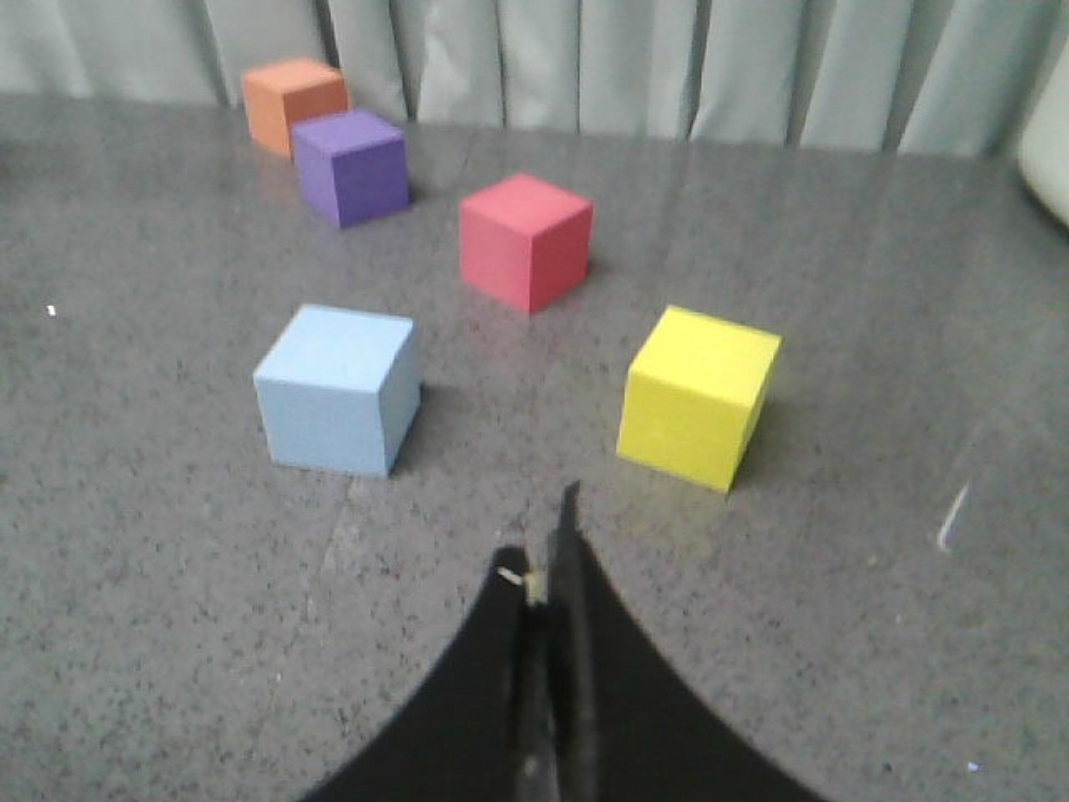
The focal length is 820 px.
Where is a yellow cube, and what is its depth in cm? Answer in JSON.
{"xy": [699, 375], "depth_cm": 38.8}
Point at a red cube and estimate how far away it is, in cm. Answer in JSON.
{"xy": [525, 226], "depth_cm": 49.5}
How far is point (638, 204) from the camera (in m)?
0.648
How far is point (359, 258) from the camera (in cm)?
56.8
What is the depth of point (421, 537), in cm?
38.3
